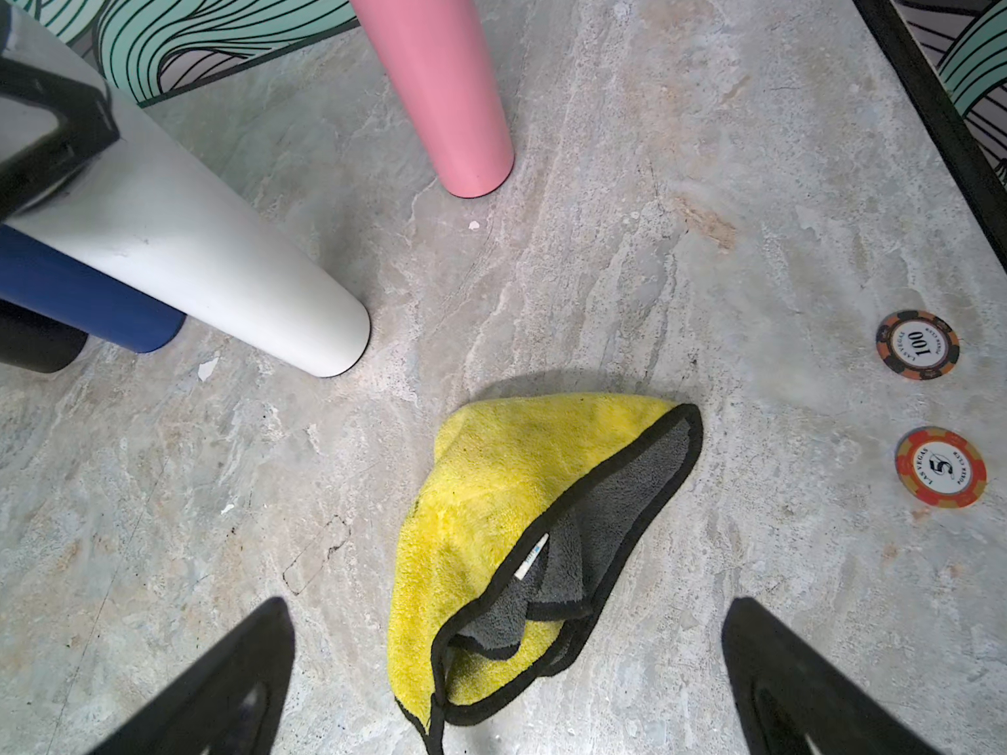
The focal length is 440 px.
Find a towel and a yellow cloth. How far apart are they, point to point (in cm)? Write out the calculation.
Towel: at (557, 474), depth ≈ 24.4 cm
Yellow cloth: at (513, 449), depth ≈ 24.9 cm
Difference in the image plane ≈ 2.7 cm
Depth difference = 24.9 - 24.4 = 0.5 cm
Total distance = √(difference in the image plane² + depth difference²) = √(2.7² + 0.5²) = 2.7 cm
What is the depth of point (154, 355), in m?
0.39
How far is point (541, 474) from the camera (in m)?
0.24
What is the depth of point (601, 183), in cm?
34.1
